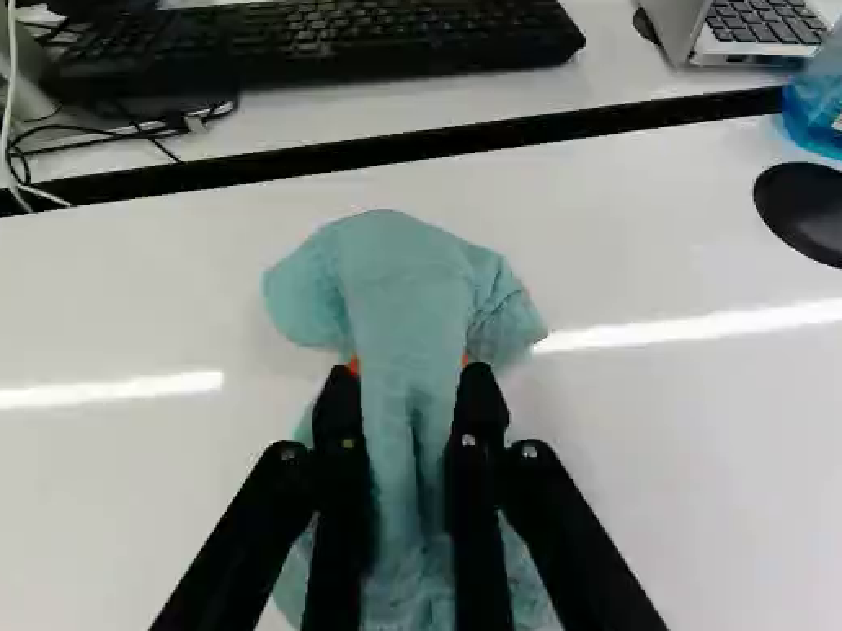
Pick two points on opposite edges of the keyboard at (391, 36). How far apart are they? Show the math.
Physical size ≈ 43.0 cm
Edge pixels: (53, 62), (575, 23)
Size in pixels = sqrt((575 - 53)^2 + (62 - 23)^2) = 523 px
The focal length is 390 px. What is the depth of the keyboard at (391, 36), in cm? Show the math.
Depth = focal length * physical size / size in pixels = 390 * 43.0 / 523 = 32.1 cm
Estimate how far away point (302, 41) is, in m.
0.313
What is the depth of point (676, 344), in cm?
20.6
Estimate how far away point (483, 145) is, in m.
0.308
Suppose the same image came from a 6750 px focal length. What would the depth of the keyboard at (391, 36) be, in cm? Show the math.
Depth = focal length * physical size / size in pixels = 6750 * 43.0 / 523 = 555.0 cm
